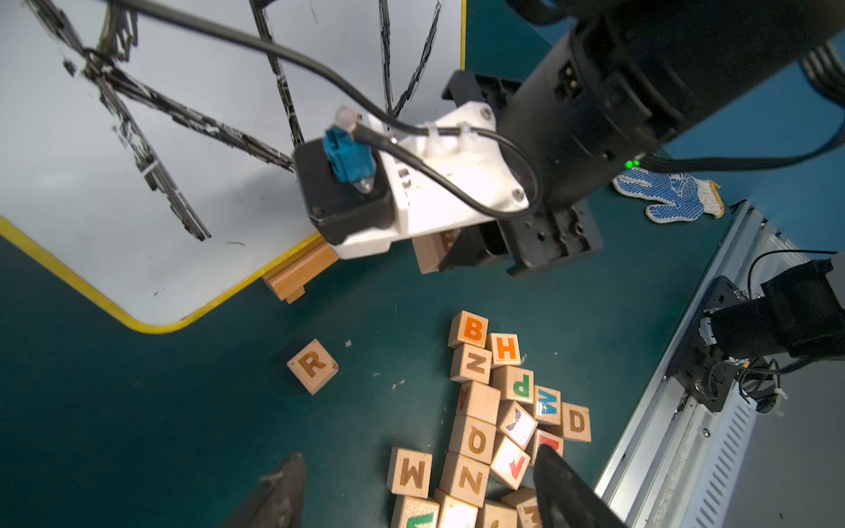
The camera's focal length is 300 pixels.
hand move to the whiteboard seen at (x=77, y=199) (inches) = left 6.6, then up 2.2, then forward 3.4
